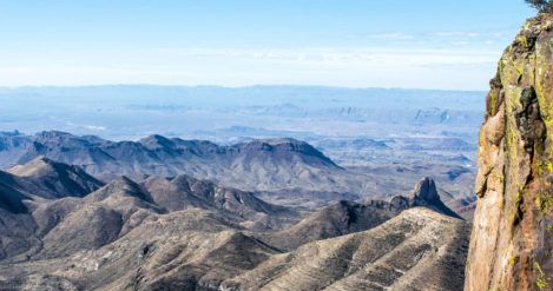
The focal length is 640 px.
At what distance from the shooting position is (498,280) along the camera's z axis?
94.2 feet

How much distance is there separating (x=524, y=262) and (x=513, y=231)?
1.43 m

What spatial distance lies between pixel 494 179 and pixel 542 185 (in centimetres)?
538

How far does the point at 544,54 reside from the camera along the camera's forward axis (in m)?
26.9

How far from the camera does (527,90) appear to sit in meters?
27.1

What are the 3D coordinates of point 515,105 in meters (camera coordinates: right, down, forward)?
(10.18, -1.65, 27.76)

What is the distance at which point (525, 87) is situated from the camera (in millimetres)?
27400

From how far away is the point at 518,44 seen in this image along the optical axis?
29.9 metres

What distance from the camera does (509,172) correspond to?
28995 millimetres

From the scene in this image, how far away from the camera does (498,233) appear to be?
3001 centimetres

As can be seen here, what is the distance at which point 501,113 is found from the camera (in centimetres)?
3154

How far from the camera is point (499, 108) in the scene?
105 ft

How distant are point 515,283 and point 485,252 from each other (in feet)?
16.1

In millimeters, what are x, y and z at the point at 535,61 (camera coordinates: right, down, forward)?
(10777, -3424, 27268)

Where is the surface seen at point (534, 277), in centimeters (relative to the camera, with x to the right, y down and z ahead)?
(1067, 551, 2647)
